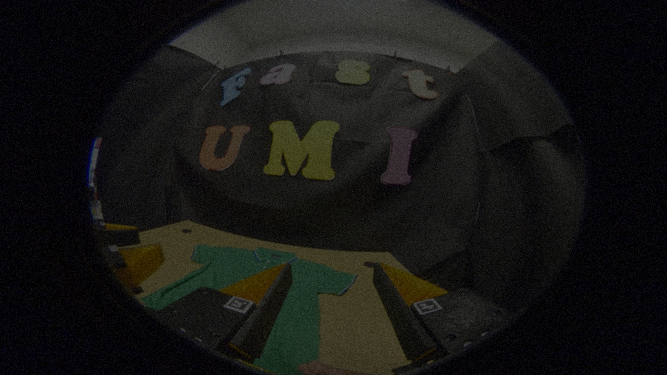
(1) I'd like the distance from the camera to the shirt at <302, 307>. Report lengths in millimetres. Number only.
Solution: 300
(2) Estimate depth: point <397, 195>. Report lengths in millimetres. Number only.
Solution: 727
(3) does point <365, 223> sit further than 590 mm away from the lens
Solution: Yes
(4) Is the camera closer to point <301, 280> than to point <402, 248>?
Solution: Yes
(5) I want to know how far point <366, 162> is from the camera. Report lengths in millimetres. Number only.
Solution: 716
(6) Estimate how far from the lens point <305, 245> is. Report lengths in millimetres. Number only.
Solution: 776
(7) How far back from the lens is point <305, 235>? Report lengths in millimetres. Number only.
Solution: 772
